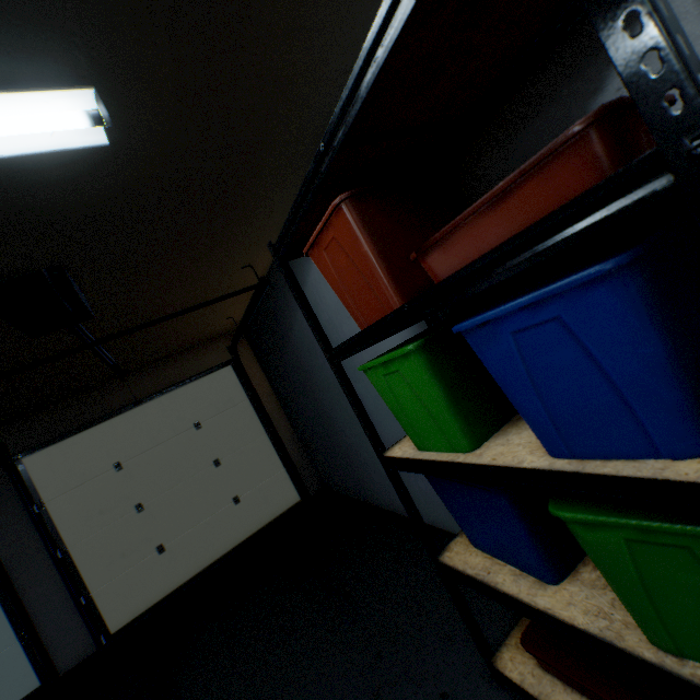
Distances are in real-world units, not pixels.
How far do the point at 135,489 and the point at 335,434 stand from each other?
2391 millimetres

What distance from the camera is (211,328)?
4102mm

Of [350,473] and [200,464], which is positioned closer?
[350,473]

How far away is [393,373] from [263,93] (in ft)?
3.78

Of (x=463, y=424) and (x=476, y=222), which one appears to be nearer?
(x=476, y=222)

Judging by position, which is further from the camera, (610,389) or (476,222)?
(476,222)

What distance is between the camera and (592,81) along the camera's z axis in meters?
0.91

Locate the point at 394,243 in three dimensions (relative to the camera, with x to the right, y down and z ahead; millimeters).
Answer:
(135, -324, 1063)

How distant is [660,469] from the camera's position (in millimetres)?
598

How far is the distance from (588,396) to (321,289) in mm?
2057

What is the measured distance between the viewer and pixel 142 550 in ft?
12.6

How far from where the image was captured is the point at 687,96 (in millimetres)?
381

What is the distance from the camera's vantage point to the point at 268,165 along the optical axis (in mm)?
1738

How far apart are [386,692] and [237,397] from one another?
3.54 meters

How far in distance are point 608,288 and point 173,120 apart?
1423mm

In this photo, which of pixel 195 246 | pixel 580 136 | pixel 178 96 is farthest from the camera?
pixel 195 246

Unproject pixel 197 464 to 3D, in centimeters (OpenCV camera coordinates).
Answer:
(-184, 138, 423)

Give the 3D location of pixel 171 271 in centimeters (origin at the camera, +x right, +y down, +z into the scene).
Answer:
(-117, -51, 228)

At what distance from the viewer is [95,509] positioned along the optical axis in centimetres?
374

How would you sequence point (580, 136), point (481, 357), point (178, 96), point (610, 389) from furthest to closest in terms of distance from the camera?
point (178, 96) → point (481, 357) → point (610, 389) → point (580, 136)

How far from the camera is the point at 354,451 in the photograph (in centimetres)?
332

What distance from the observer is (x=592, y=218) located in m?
0.50

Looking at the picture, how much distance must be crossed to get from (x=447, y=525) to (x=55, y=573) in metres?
3.94
